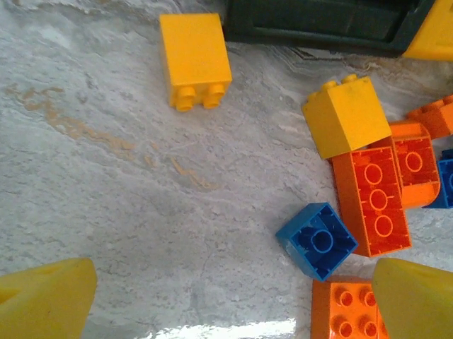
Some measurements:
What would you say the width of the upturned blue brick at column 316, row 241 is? approximately 3.5 centimetres
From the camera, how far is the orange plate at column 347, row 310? approximately 15.5 centimetres
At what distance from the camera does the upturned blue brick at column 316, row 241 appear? approximately 16.4 centimetres
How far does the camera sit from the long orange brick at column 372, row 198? approximately 17.4 centimetres
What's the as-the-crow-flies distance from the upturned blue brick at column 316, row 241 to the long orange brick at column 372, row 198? approximately 4.7 centimetres
